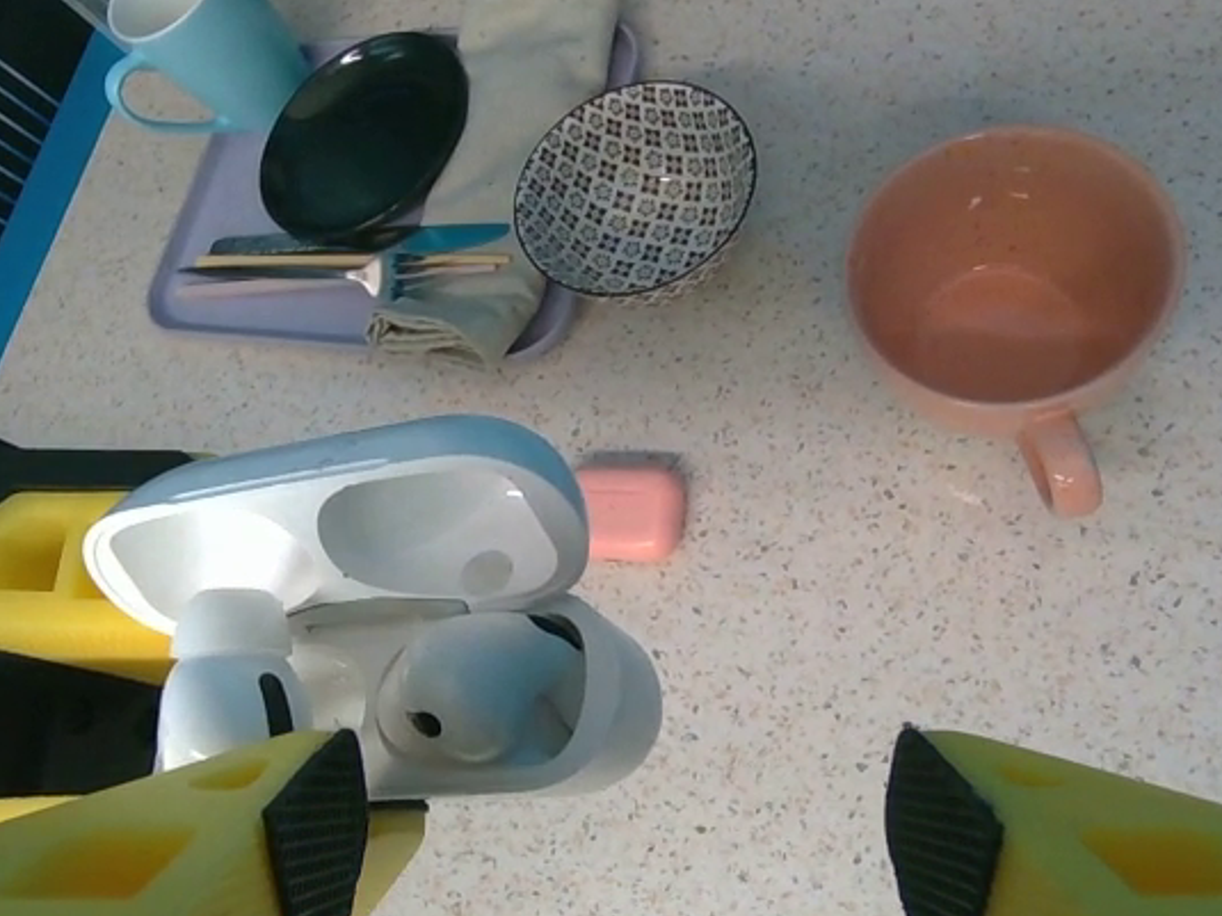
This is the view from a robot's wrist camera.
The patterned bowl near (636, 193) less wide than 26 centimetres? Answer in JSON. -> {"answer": true}
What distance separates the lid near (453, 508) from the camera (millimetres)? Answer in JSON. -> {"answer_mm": 101}
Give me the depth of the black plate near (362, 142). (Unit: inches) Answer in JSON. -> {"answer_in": 21.6}
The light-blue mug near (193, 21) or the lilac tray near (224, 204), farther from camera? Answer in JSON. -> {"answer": "lilac tray"}
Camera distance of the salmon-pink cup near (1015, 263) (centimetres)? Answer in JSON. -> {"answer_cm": 38.9}
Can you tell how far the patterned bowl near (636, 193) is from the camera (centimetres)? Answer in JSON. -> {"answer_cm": 46.7}
